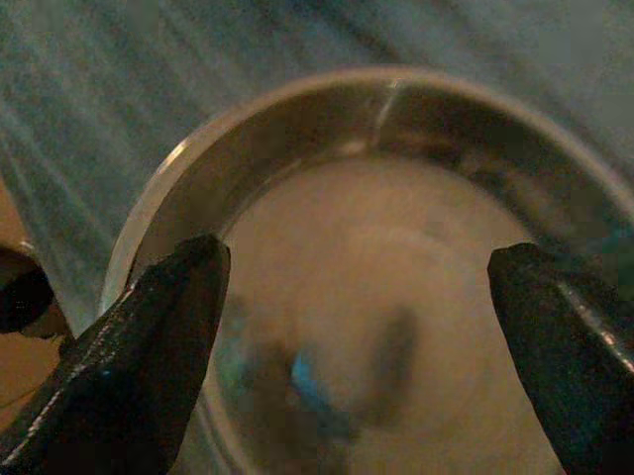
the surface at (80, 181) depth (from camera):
13.8 centimetres
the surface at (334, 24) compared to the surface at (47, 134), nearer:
the surface at (47, 134)
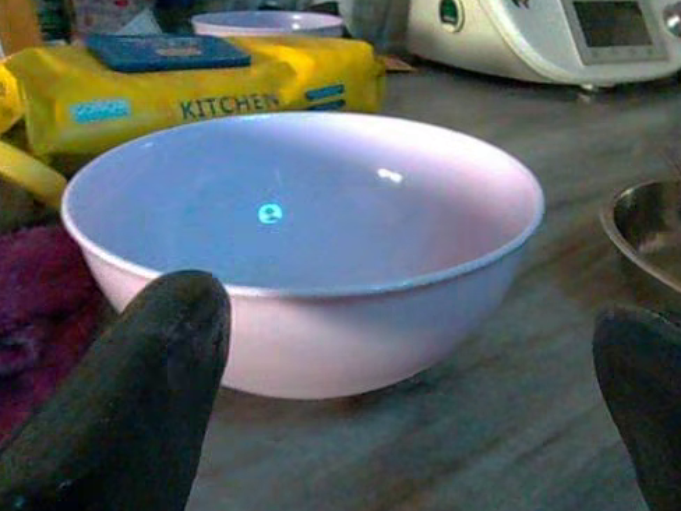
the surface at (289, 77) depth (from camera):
37.3 centimetres
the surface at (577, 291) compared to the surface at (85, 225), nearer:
the surface at (85, 225)
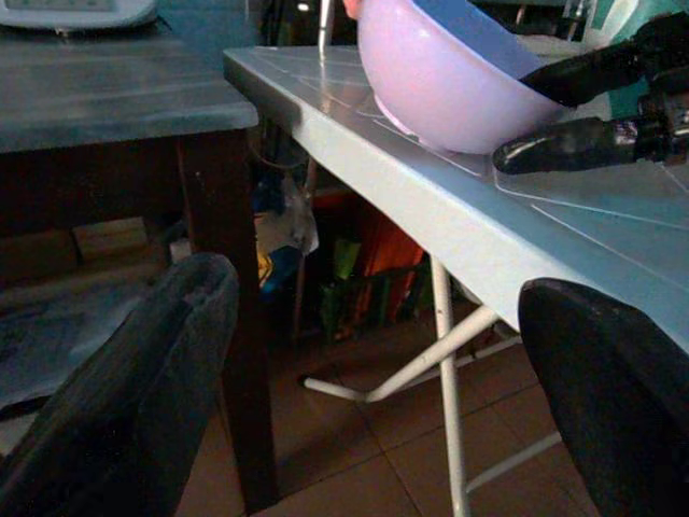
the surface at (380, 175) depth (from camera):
29.6 centimetres
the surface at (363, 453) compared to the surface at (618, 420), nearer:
the surface at (618, 420)
